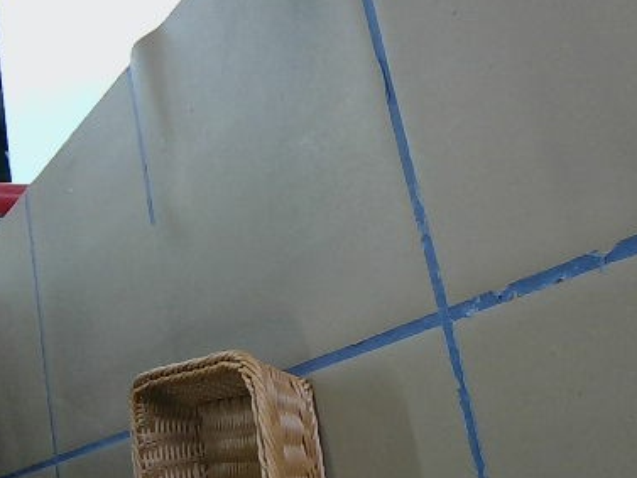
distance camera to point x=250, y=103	28 inches
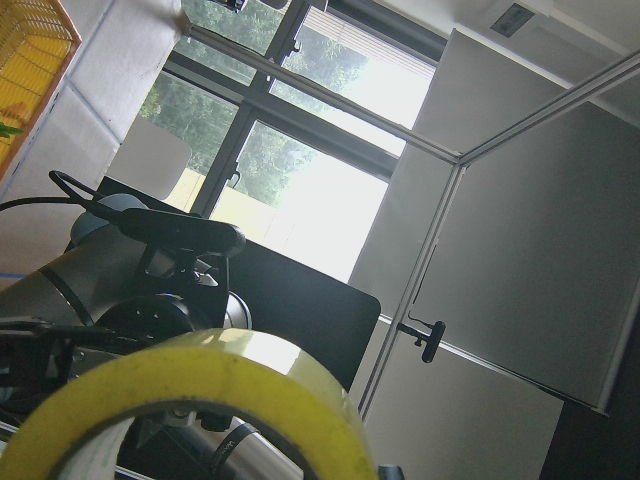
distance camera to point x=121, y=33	40 inches
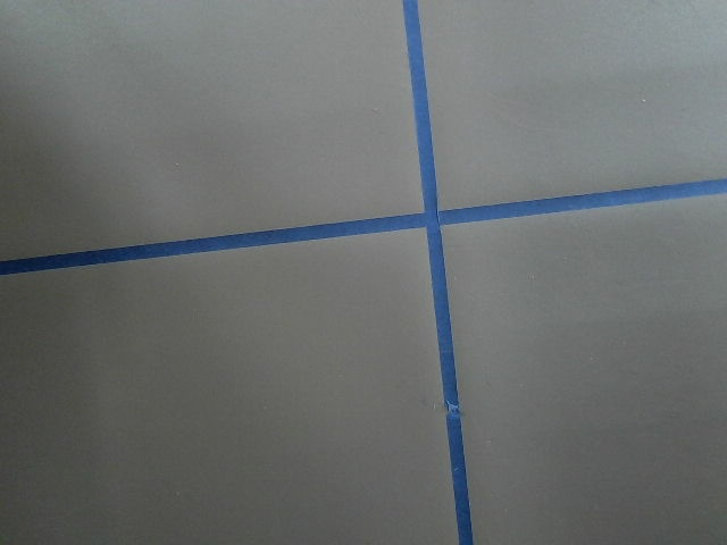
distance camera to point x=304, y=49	14 inches
